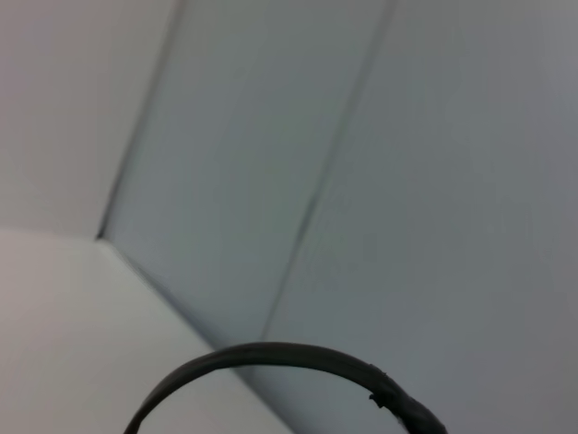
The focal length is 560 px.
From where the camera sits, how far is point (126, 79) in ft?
2.626

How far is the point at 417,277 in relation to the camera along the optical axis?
1.504ft

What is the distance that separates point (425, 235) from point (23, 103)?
1.802ft

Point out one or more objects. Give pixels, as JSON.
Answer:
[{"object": "handle", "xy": [271, 357]}]

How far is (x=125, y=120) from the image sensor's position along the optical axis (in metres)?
0.822

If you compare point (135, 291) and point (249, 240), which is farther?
point (135, 291)

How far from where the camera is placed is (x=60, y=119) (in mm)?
763

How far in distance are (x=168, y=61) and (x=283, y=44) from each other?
0.792 feet

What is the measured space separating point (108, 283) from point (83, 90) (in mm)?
265

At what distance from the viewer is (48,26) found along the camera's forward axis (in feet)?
2.327

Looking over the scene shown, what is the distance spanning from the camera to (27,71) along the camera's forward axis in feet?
2.342

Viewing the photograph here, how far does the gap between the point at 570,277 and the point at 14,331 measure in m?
0.476

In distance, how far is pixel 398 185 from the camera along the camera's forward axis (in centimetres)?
48.3

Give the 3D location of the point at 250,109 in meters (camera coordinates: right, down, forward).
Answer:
(-0.045, -0.125, 0.645)

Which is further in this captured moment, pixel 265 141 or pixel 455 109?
pixel 265 141

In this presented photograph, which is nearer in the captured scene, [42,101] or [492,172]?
[492,172]

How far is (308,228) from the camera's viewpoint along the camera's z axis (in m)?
0.555

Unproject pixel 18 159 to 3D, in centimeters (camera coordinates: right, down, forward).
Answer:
(-35.7, -7.6, 74.9)
